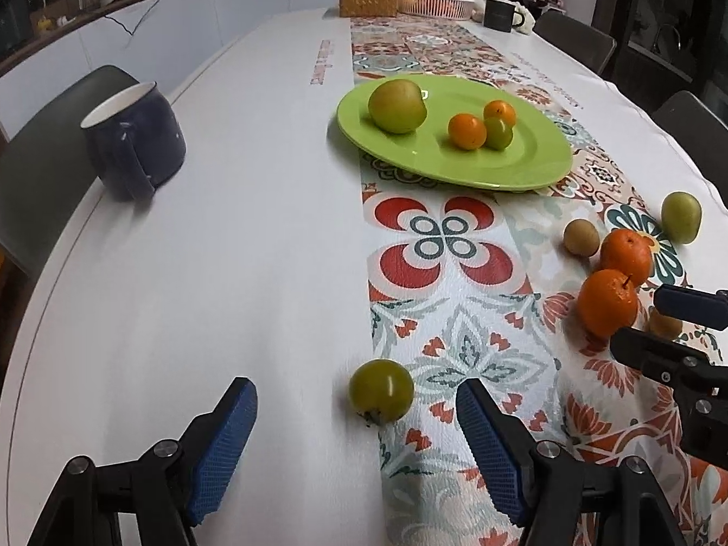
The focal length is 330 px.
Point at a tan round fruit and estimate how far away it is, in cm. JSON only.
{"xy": [581, 239], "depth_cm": 18.1}
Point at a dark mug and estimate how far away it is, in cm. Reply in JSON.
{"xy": [135, 144], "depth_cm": 20.3}
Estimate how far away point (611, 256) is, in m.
0.167
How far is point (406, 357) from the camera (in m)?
0.162
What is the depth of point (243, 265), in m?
0.197
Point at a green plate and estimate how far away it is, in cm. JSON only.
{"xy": [536, 161], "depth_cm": 23.5}
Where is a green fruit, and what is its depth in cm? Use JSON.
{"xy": [380, 386], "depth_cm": 13.1}
